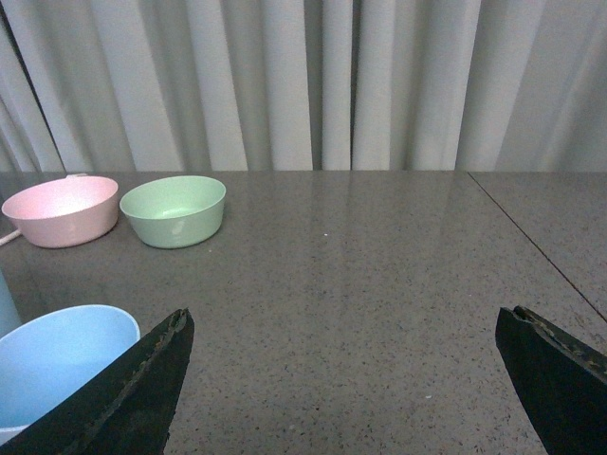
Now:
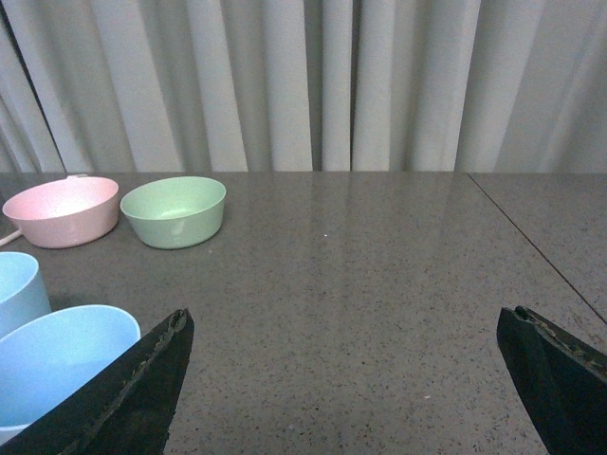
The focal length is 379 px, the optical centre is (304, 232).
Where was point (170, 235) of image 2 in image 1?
[169, 234]
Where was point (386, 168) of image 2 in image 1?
[386, 167]
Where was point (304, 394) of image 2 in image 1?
[305, 394]
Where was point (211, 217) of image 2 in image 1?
[210, 216]
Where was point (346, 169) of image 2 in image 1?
[346, 168]
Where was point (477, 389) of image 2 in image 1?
[478, 388]
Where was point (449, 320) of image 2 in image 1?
[449, 320]
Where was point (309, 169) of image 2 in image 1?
[309, 168]
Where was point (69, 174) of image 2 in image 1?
[69, 174]
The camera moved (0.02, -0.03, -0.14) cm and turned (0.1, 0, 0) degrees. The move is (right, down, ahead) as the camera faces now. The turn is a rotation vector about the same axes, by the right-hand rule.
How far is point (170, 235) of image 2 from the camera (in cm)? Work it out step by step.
Match in image 1: (169, 234)
Lens distortion: small
Corrected for the turn = (169, 234) rotated by (-0.1, 0, 0) degrees = (169, 235)
Parallax in x = 169 - 170 = -1 px, too small to triangulate
Estimated depth ≈ 39.9 cm
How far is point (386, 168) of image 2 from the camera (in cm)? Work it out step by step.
Match in image 1: (386, 167)
Lens distortion: small
Corrected for the turn = (386, 167) rotated by (-0.1, 0, 0) degrees = (386, 168)
Parallax in x = 386 - 386 = 0 px, too small to triangulate
Estimated depth ≈ 63.5 cm
